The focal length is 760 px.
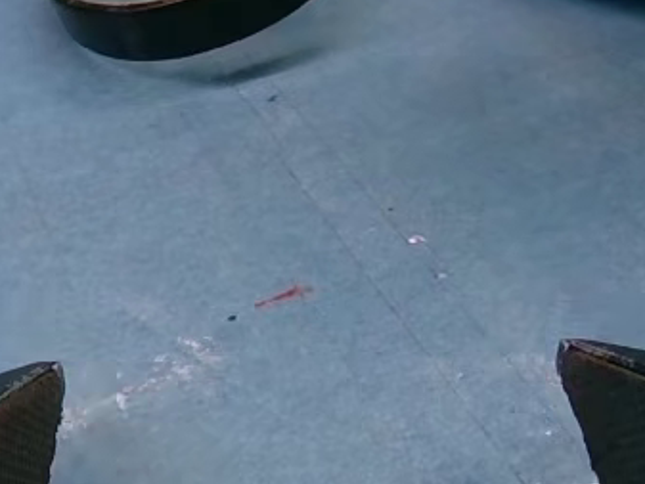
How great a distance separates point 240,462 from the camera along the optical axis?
0.117 metres

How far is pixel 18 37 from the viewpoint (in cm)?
19.3

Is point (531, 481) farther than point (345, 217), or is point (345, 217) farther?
point (345, 217)

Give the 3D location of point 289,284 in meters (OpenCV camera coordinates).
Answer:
(-0.006, 0.008, 0.143)

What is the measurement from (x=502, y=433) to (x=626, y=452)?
36 mm

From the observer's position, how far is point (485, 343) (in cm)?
13.7

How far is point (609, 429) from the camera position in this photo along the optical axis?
9.4cm

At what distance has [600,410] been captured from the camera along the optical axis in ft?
0.316

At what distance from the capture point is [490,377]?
13.2 centimetres

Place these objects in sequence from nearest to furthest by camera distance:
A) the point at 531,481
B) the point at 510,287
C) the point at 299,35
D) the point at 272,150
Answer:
1. the point at 531,481
2. the point at 510,287
3. the point at 272,150
4. the point at 299,35

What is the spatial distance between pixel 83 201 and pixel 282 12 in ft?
0.207

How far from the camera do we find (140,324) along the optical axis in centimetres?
13.3

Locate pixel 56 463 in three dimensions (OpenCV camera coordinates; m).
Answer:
(-0.042, 0.035, 0.114)

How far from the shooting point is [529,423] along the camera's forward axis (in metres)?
0.126

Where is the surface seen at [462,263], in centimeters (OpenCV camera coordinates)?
(2.7, 0.4, 14.9)

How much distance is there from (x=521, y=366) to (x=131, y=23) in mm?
114

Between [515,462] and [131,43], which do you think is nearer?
[515,462]

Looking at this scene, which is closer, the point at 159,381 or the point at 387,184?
the point at 159,381

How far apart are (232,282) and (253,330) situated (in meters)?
0.012

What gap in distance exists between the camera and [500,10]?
0.213m

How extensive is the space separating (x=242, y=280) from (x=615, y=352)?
0.070m

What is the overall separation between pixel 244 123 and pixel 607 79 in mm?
90

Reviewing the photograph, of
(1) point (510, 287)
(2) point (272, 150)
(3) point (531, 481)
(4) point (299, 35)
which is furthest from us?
(4) point (299, 35)
